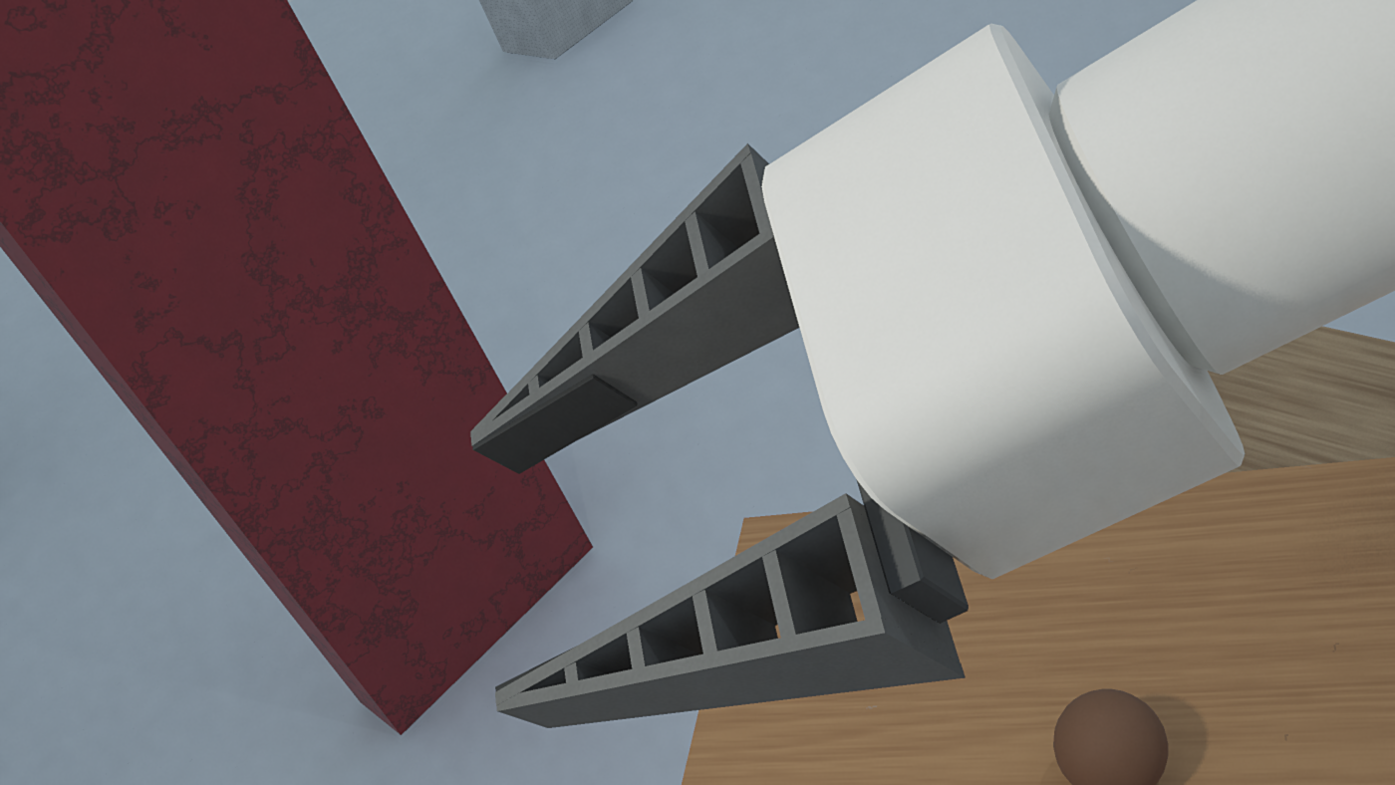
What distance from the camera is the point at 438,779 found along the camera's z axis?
1836mm

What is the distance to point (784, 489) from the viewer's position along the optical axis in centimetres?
203.8

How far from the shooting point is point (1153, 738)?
1.567ft

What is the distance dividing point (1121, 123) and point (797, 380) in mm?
2037

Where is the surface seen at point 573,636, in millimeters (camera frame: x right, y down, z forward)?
(-178, 349, 1955)

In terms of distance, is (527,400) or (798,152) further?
(527,400)

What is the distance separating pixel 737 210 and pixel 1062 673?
35.1cm

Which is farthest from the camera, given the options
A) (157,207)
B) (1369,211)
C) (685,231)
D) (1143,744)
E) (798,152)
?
(157,207)

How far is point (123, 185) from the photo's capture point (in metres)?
1.463

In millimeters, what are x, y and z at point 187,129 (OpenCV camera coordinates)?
(-559, -289, 1495)

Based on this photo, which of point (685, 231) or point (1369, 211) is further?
point (685, 231)

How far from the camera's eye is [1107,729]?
477mm

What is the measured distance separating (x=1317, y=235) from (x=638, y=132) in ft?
9.774

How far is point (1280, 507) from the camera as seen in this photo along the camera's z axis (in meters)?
0.573

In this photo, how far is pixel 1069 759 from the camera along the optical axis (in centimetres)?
48.4

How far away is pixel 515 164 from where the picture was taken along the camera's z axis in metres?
3.189

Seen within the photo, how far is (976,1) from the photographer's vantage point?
3.024 meters

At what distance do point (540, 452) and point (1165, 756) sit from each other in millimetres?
306

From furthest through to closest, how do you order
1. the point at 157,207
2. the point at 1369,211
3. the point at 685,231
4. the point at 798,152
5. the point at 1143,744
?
the point at 157,207
the point at 1143,744
the point at 685,231
the point at 798,152
the point at 1369,211

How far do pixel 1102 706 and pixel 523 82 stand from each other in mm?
3251

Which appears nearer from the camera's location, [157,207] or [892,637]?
[892,637]

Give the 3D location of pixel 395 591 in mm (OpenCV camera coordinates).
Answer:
(-409, 269, 1846)

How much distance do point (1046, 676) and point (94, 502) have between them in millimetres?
2513
